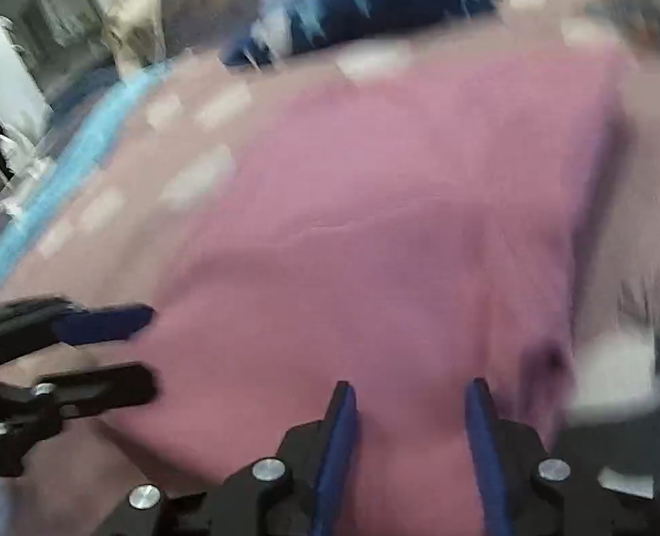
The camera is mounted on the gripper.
- Of the spot at pixel <128, 452> and the spot at pixel <381, 349>, which has the smaller depth?
- the spot at pixel <381, 349>
- Guess how far the spot at pixel <64, 280> is from the lens. (in m) A rough figure will do.
- 0.34 m
- Less than 0.7 m between the lens and the spot at pixel <113, 12>? Write 1 for yes and 0 for no.
- 0
- So how far away from us is the spot at pixel <492, 498> in this picture? (in m) A rough figure will do.
- 0.07 m
- what is distance of the spot at pixel <599, 384> to the camera
(in m) A rough figure will do.
- 0.10 m
- How far off is the spot at pixel <423, 441> from whoever took this picture? (in m) A rough figure will do.
- 0.11 m
